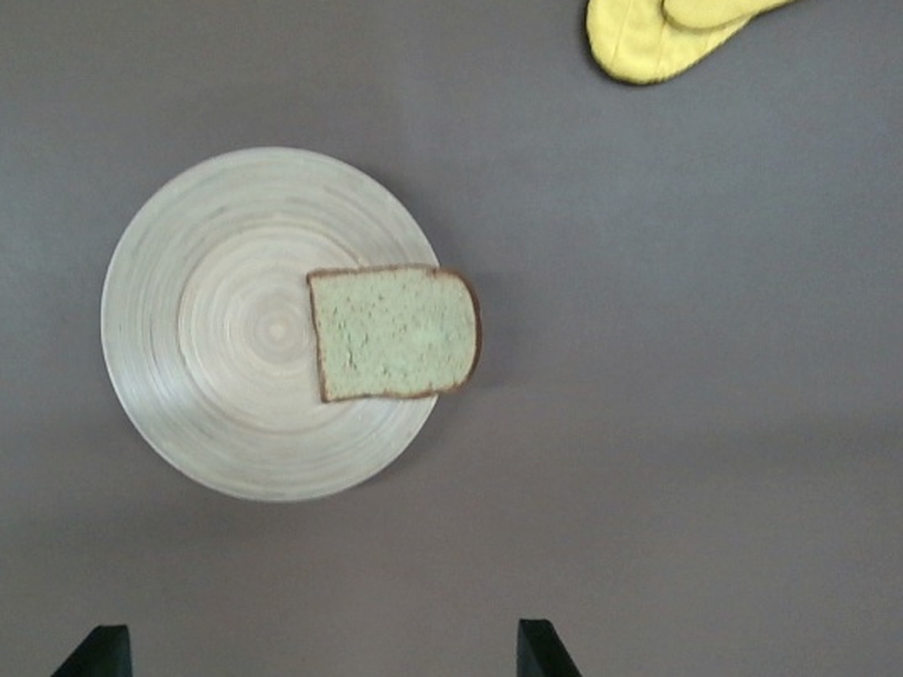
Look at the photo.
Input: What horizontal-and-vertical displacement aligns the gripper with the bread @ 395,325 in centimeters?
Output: 3.1 to the right, 8.0 up
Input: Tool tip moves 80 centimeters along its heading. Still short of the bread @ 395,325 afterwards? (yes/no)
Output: no
